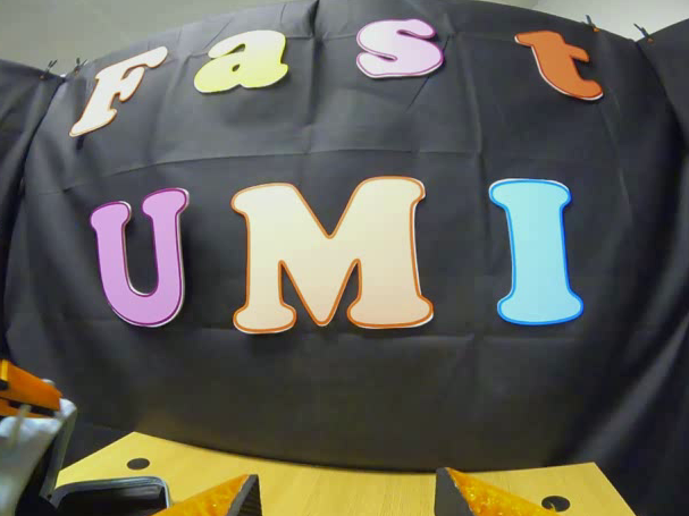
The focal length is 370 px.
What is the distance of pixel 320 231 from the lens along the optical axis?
26.67 inches

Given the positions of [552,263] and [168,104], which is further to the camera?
[168,104]

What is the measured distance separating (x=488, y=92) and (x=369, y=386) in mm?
762

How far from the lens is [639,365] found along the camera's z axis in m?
0.542

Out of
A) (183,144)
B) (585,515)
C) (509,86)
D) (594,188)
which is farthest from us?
(183,144)

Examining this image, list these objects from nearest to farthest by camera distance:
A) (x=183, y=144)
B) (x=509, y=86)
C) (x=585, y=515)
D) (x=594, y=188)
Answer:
(x=585, y=515) < (x=594, y=188) < (x=509, y=86) < (x=183, y=144)

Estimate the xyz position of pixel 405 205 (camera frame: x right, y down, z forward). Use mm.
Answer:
(114, -114, 670)

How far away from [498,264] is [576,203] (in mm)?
234

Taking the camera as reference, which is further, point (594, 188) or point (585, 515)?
point (594, 188)

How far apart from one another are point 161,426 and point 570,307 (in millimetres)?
951

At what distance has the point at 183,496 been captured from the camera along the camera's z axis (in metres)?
0.496

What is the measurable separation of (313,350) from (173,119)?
0.746 metres

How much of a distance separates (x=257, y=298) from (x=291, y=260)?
0.105 meters

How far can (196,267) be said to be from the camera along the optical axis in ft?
2.278

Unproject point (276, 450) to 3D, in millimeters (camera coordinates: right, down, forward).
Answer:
(-148, 455, 648)

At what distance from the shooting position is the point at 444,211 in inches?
25.91

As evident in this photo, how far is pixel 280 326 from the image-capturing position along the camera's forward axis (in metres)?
0.647

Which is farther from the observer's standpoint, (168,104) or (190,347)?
(168,104)

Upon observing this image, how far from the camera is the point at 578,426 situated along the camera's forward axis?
55.1cm

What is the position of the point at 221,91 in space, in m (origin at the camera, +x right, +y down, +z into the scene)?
(-0.308, -0.507, 0.811)

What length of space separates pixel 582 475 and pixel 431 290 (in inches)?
21.93

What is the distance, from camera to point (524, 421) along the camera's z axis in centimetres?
56.5

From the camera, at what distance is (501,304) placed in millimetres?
600
